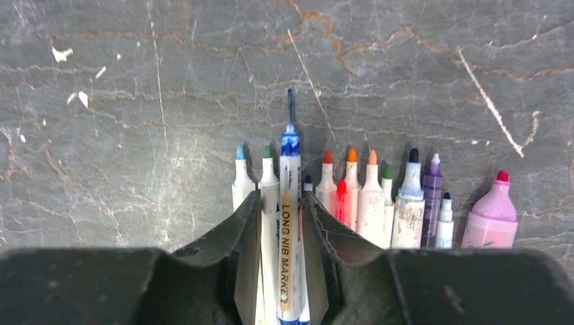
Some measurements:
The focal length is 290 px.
Operator: 200 millimetres — is the long nib marker @ (289, 223) closer than that to the camera?
Robot: yes
Operator: For this image, determine the depth of the pink-tipped thick marker @ (491, 217). (Unit: millimeters)
Robot: 151 millimetres
Operator: Depth reading at the surface at (552, 55), in millimeters?
Robot: 151 millimetres
Operator: Depth estimate for the surface at (302, 139), please. (Unit: millimeters)
Robot: 159 millimetres
Operator: What's the as-the-crow-flies distance from the long nib marker @ (289, 223) to the pink-tipped thick marker @ (491, 217), in millimeters?
Robot: 105 millimetres
Operator: Distance of the surface at (62, 15) from the lens, in millimeters?
Robot: 152 millimetres
Operator: I want to know how far the surface at (178, 68) is from the camera. (Unit: millimeters)
Robot: 155 millimetres
